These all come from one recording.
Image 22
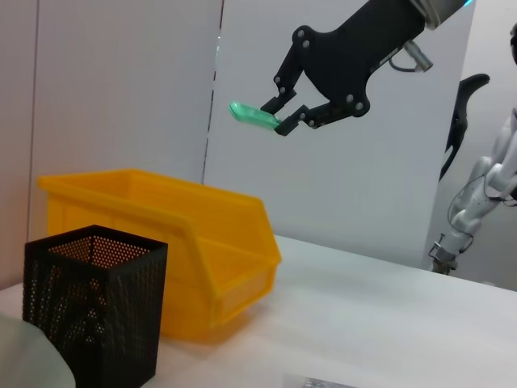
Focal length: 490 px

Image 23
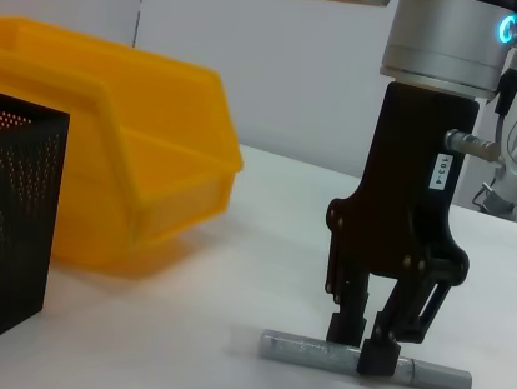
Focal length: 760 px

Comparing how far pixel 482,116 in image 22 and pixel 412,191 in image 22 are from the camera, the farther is pixel 482,116 in image 22.
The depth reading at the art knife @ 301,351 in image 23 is 41.1 centimetres.
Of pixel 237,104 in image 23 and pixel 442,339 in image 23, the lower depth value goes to pixel 442,339 in image 23.
